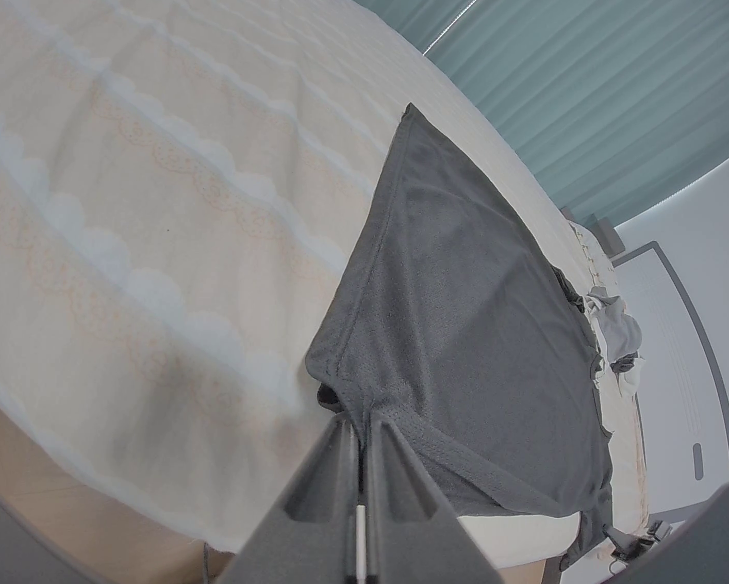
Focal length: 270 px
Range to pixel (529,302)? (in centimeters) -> 30.6 centimetres
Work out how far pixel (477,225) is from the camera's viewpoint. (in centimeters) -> 27.9 centimetres
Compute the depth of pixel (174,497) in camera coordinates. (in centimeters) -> 7.2 centimetres
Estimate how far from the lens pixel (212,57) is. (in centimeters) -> 14.9 centimetres
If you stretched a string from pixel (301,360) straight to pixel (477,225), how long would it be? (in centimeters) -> 24.5 centimetres
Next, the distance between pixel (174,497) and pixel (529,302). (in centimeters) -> 36.9 centimetres
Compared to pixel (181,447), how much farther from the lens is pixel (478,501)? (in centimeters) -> 6.4 centimetres
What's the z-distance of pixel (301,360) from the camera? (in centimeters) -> 11.9 centimetres
